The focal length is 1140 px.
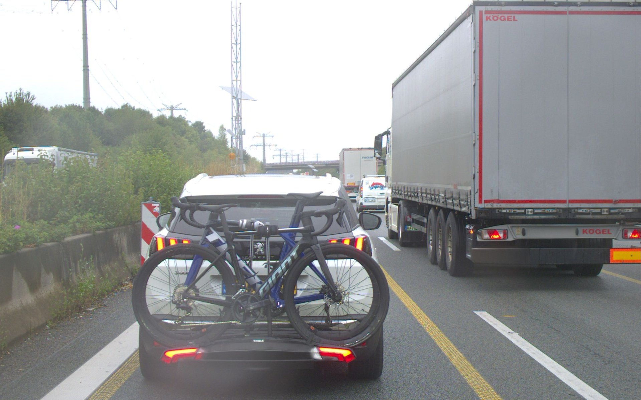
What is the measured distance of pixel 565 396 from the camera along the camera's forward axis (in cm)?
813

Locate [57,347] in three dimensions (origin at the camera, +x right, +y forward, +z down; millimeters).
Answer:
(-2374, 10408, 1374)

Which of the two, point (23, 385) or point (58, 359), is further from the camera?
point (58, 359)

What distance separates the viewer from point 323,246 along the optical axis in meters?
7.26

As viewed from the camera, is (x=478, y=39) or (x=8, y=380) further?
(x=478, y=39)

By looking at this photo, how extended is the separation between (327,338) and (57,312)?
16.8ft

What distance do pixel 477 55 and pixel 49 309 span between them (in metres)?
6.68

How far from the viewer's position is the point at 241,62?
209ft

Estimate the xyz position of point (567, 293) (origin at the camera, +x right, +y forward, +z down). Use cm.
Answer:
(340, 1559, 132)

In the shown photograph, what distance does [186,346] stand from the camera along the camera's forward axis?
7.31 metres

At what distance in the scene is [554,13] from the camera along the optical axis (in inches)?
592

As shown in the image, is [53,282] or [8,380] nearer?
[8,380]

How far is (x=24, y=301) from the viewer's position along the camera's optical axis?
36.3ft

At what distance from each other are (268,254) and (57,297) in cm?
499

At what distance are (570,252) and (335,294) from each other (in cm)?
1134

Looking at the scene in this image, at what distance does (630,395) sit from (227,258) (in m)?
3.12

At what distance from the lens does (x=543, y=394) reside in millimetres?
8218

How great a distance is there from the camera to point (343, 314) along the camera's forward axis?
743 cm

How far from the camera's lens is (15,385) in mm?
8596

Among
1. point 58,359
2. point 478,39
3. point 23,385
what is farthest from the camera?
point 478,39

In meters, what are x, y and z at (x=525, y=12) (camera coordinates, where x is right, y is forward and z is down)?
(2.73, 15.10, -2.41)

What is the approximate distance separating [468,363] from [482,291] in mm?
6480

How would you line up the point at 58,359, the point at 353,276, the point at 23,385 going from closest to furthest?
the point at 353,276, the point at 23,385, the point at 58,359
